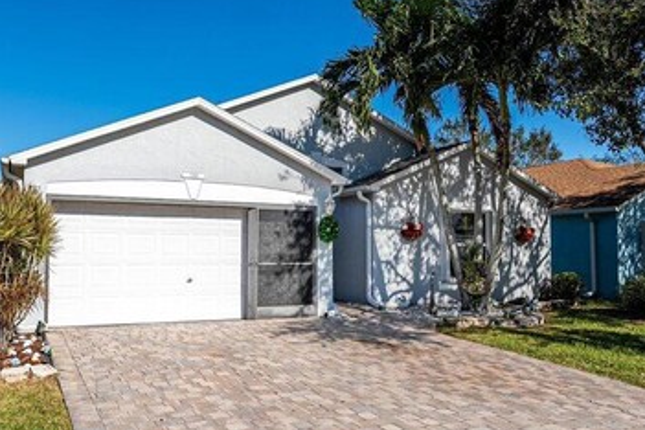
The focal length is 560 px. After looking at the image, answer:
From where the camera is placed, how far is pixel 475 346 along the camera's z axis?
33.2ft

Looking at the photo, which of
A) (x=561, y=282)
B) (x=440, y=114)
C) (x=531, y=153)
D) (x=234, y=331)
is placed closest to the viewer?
(x=234, y=331)

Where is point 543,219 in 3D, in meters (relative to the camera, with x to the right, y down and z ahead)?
(6.32, 0.12, 17.09)

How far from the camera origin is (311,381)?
7.19 meters

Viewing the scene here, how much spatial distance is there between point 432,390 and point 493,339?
420 cm

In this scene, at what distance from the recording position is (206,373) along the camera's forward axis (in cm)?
728

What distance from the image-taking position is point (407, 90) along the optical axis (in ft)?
40.9

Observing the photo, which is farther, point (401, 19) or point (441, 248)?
point (441, 248)

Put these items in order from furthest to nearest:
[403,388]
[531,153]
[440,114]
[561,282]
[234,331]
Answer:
[531,153] > [561,282] > [440,114] > [234,331] > [403,388]

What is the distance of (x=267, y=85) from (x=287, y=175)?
512 cm

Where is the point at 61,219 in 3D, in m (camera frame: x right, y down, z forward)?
(-5.03, 0.09, 10.26)

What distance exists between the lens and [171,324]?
11076 millimetres

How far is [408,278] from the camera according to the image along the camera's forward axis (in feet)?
48.5

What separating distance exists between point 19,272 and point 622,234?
688 inches

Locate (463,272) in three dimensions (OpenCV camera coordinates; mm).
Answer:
(3349, 1390, 14020)

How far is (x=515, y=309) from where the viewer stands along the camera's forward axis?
14537 mm

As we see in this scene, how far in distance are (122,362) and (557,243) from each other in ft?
54.3

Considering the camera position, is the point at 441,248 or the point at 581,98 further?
the point at 441,248

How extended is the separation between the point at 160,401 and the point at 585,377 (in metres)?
5.63

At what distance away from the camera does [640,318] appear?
13778mm

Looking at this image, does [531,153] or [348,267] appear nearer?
[348,267]

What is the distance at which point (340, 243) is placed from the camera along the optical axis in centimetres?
1535

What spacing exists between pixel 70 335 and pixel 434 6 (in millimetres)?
9769
